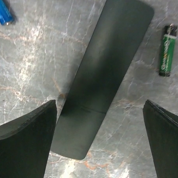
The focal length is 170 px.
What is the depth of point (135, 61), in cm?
15.0
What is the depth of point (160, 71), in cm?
14.8
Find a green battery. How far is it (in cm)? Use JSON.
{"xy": [166, 50], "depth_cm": 14.1}
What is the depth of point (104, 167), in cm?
18.2
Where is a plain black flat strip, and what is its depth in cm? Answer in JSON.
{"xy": [105, 71], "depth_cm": 14.1}
